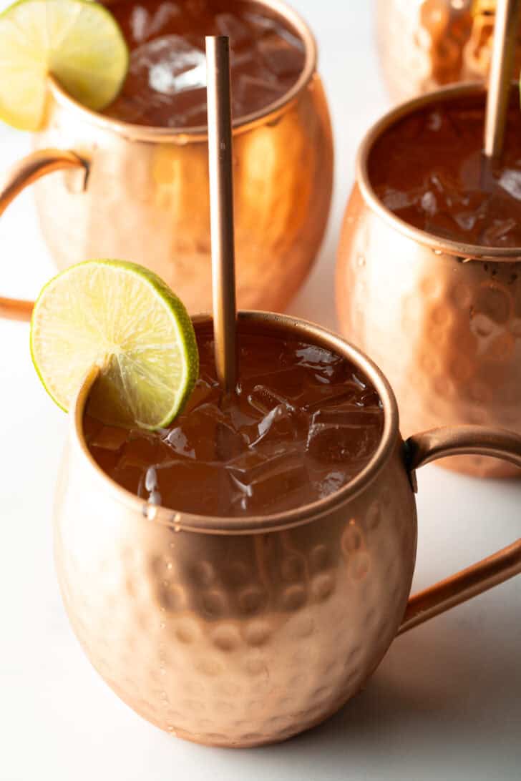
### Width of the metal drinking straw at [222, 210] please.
0.5 centimeters

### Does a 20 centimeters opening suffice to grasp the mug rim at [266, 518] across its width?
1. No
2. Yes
2

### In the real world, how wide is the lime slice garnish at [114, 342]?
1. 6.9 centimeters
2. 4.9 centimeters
2

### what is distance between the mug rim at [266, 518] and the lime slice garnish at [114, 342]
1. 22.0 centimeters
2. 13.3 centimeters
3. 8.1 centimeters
3

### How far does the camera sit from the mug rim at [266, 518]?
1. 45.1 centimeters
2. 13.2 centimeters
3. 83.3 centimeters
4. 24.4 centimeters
1

